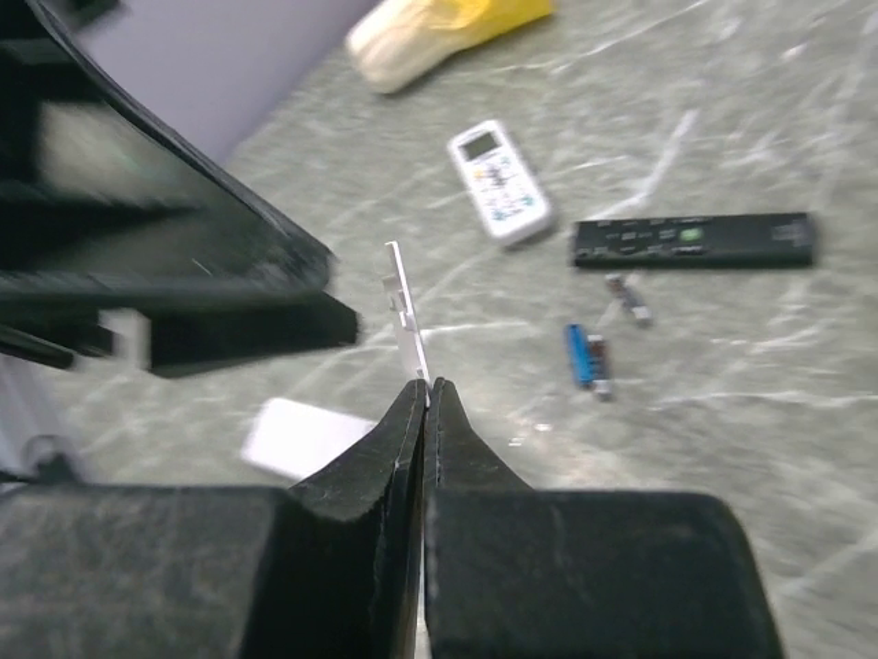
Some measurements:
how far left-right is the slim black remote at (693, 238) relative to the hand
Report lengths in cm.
16.6 centimeters to the right
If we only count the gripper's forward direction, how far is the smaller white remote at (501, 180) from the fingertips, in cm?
28.7 centimeters
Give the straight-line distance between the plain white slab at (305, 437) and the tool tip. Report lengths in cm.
26.5 centimeters
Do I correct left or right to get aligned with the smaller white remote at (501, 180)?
Right
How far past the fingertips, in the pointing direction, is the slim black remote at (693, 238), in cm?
19.3 centimeters
